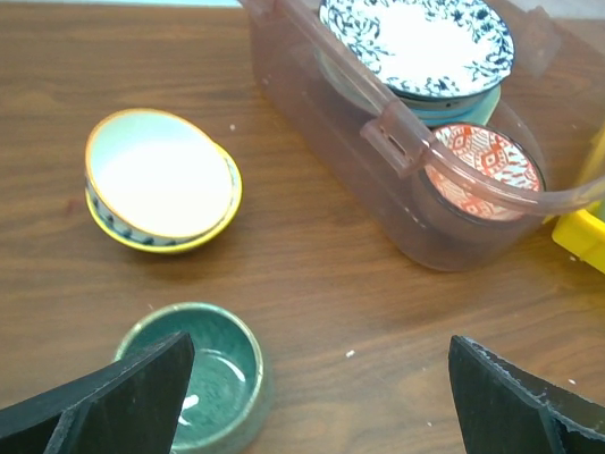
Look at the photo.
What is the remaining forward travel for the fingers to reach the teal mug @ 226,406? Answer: 6.8cm.
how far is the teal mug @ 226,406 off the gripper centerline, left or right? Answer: Left by 8.0cm.
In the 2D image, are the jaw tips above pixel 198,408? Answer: Yes.
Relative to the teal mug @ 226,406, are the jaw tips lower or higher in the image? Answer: Higher.
